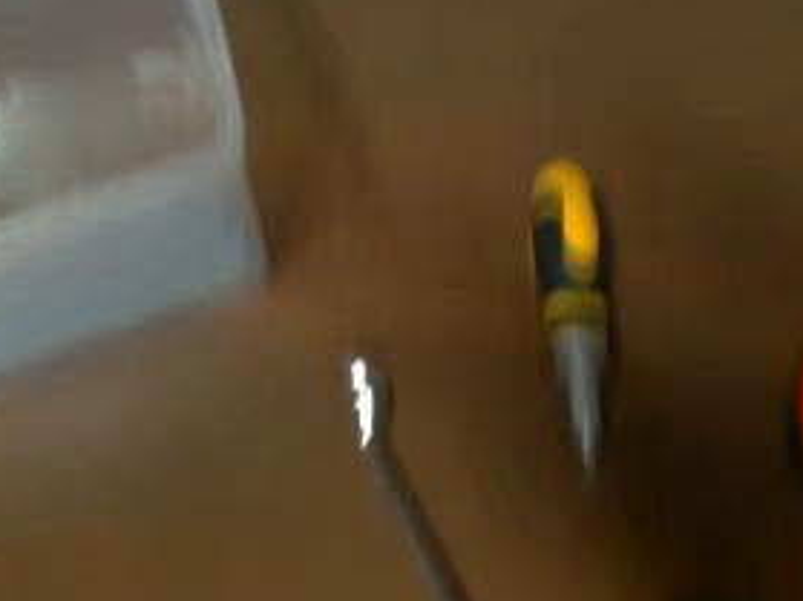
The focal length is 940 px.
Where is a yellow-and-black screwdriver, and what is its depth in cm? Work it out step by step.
Location: (565, 214)
Edges: (567, 159), (579, 455)
Apparent size = √((579 − 567)² + (455 − 159)²) = 296 px
Real size ≈ 11.9 cm
Distance = focal length × real size / apparent size = 940 × 11.9 / 296 = 37.8 cm
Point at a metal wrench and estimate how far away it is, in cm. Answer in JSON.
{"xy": [369, 386], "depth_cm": 36.9}
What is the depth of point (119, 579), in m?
0.335
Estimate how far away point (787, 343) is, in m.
0.359
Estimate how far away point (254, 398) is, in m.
0.372
